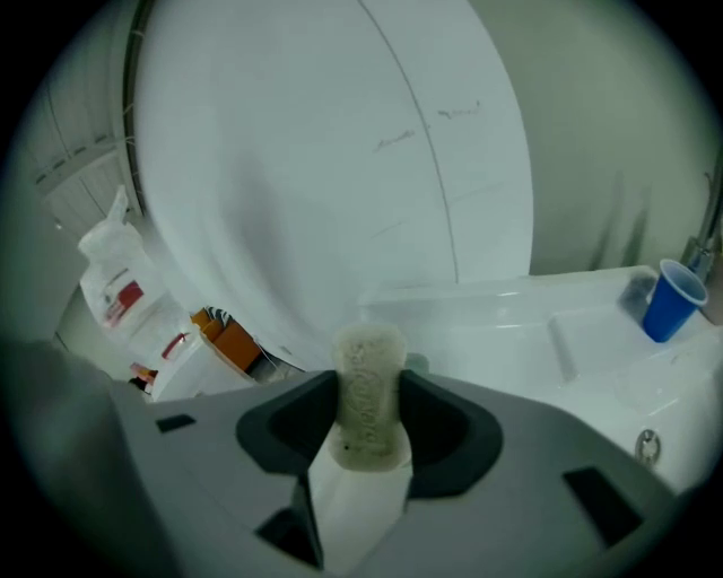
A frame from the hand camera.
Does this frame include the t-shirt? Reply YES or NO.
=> NO
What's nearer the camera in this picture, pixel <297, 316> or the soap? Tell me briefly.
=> The soap, I think.
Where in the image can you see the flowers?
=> This photo doesn't show any flowers.
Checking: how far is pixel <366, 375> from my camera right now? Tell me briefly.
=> Pixel <366, 375> sits about 10.5 cm away.
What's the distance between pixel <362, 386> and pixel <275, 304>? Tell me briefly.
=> About 56.6 cm, straight-line.
